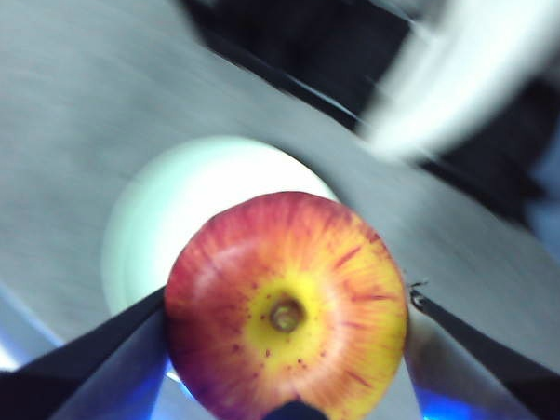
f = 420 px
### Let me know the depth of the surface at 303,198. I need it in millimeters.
128 mm

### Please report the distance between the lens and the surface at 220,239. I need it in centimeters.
12.2 cm

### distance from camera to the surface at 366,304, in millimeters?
118 mm

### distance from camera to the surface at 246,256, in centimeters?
11.8 cm

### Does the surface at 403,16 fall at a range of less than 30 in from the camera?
Yep

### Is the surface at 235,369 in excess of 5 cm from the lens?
Yep

